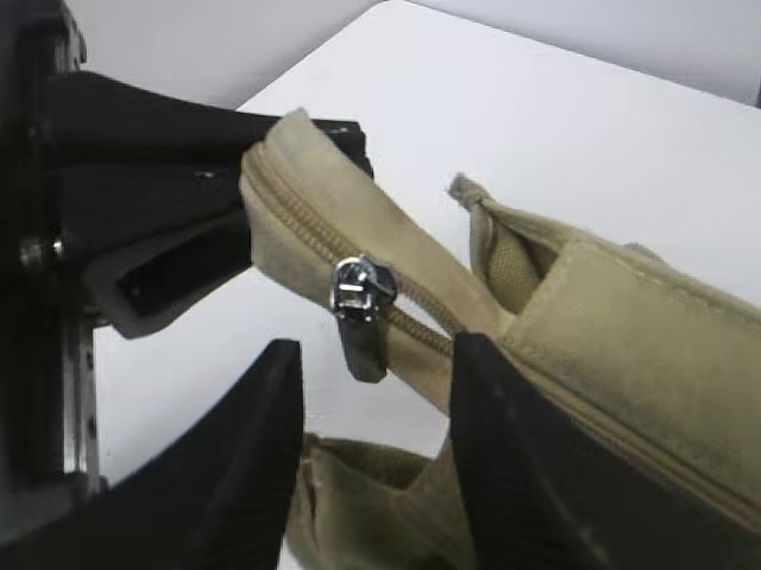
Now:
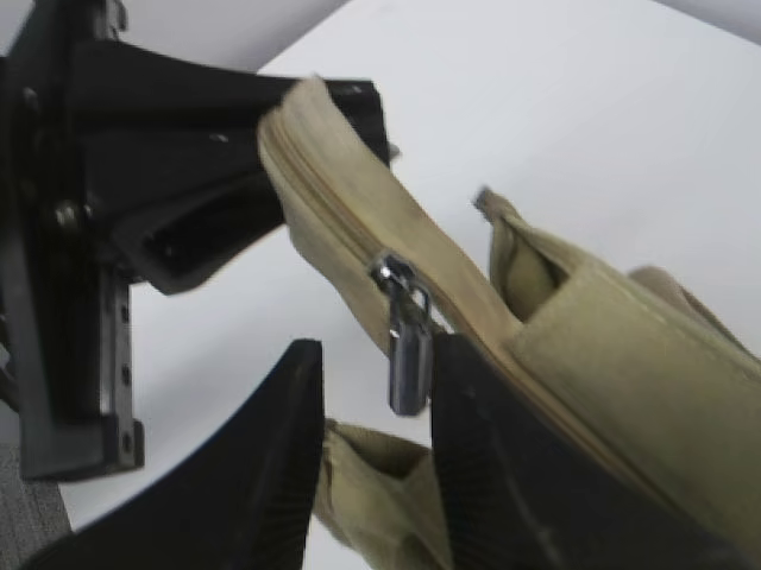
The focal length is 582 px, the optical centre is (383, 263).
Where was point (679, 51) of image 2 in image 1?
[602, 88]
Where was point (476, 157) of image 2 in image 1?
[421, 198]
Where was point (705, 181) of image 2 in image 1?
[645, 201]
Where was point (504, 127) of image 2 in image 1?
[446, 168]
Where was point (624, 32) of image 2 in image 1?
[548, 76]
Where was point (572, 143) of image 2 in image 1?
[514, 177]
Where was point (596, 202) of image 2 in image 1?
hidden
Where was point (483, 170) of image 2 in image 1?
[430, 209]
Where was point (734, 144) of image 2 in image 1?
[666, 166]
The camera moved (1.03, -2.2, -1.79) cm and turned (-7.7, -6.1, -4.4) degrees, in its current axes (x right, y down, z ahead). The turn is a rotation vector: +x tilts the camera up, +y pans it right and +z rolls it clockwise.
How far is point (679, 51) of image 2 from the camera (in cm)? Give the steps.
In image 1: (602, 88)
Lens distortion: small
Without the rotation = (602, 88) rotated by (7.7, 6.1, 4.4) degrees = (707, 9)
Parallax in y = 9 − 51 = -42 px
Pixels from centre = 9 − 263 = -254 px
Depth = (focal length × move down − pixels from centre × move ahead) ÷ parallax = (582 × (-2.2) − (-254) × (-1.79)) ÷ (-42) = (-1280.4 − 454.66) ÷ (-42) = -1735.06 ÷ (-42) = 41.3 cm
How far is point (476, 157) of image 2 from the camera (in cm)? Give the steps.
In image 1: (421, 198)
Lens distortion: small
Without the rotation = (421, 198) rotated by (7.7, 6.1, 4.4) degrees = (494, 121)
Parallax in y = 121 − 157 = -36 px
Pixels from centre = 121 − 263 = -142 px
Depth = (focal length × move down − pixels from centre × move ahead) ÷ parallax = (582 × (-2.2) − (-142) × (-1.79)) ÷ (-36) = (-1280.4 − 254.18) ÷ (-36) = -1534.58 ÷ (-36) = 42.6 cm
